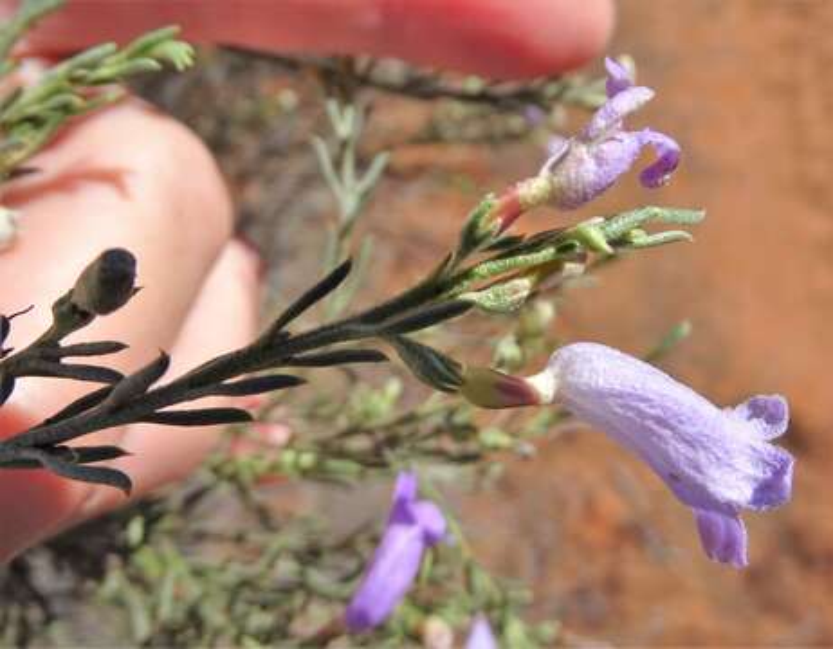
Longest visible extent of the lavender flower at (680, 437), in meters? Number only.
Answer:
0.023
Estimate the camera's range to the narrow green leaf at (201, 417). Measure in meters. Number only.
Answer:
0.161
